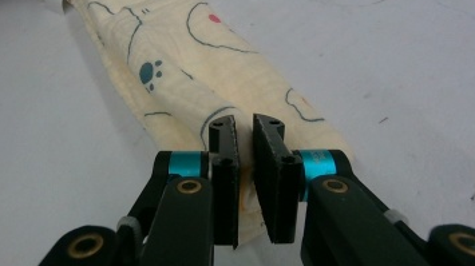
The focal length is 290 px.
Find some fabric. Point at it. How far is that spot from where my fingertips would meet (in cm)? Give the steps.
Where the fingertips would meet: at (236, 146), depth ≈ 11.2 cm
Fabric: at (192, 76), depth ≈ 15.2 cm
Forward = object depth - fingertip depth = 15.2 - 11.2 = 4.0 cm
Right of the fingertips ≈ -2.0 cm
Down from the fingertips ≈ -3.4 cm
Total distance = sqrt(forward^2 + right^2 + down^2) = sqrt(4.0^2 + (-2.0)^2 + (-3.4)^2) = 5.6 cm
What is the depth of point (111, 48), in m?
0.19
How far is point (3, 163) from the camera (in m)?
0.18
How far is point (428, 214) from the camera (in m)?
0.11
